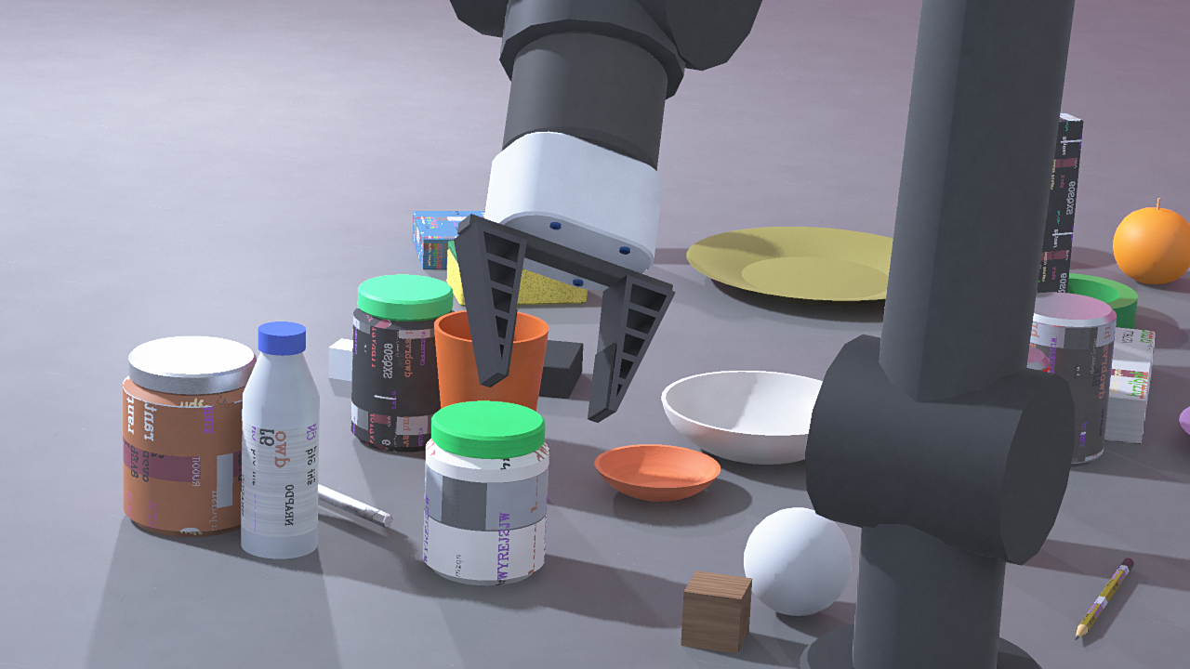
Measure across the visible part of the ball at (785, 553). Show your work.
Actual span ≈ 6.5 cm
Endpoints: (753, 532), (842, 591)
Span in pixels = √((842 − 753)² + (591 − 532)²) = 107 px
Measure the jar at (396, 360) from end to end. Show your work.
Actual span ≈ 12.4 cm
Endpoints: (384, 450), (409, 275)
Span in pixels = √((409 − 384)² + (450 − 275)²) = 177 px
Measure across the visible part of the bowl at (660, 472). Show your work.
Actual span ≈ 8.2 cm
Endpoints: (599, 472), (719, 472)
Span in pixels = 719 − 599 = 120 px
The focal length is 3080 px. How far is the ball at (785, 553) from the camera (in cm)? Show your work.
Distance from the camera = focal length × actual span ÷ span in pixels = 3080 × 6.5 ÷ 107 = 187.1 cm
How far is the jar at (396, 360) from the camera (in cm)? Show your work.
Distance from the camera = focal length × actual span ÷ span in pixels = 3080 × 12.4 ÷ 177 = 215.8 cm
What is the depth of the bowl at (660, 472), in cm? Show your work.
Distance from the camera = focal length × actual span ÷ span in pixels = 3080 × 8.2 ÷ 120 = 210.5 cm
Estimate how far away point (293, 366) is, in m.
1.93
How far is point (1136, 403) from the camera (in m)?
2.23
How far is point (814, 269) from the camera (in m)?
2.63
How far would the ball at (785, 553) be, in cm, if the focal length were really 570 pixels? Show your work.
Distance from the camera = focal length × actual span ÷ span in pixels = 570 × 6.5 ÷ 107 = 34.6 cm
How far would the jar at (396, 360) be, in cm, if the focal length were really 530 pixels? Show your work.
Distance from the camera = focal length × actual span ÷ span in pixels = 530 × 12.4 ÷ 177 = 37.1 cm
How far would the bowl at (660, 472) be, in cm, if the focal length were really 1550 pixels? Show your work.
Distance from the camera = focal length × actual span ÷ span in pixels = 1550 × 8.2 ÷ 120 = 105.9 cm
